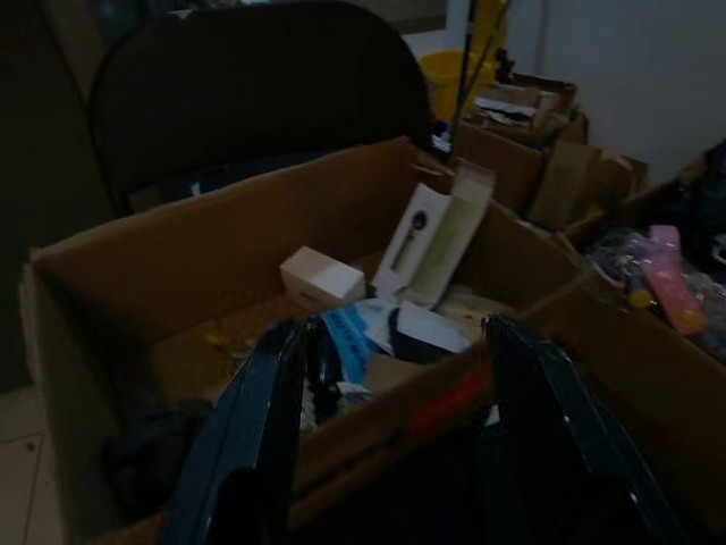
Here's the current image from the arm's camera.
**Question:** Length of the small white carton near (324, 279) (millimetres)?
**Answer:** 108 millimetres

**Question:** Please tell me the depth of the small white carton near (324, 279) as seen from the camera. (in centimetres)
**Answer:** 55 centimetres

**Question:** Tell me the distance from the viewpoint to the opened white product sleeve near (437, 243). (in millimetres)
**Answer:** 521 millimetres

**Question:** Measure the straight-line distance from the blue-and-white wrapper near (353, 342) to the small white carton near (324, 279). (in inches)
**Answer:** 4 inches

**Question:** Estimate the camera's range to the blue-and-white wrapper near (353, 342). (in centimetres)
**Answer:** 50 centimetres

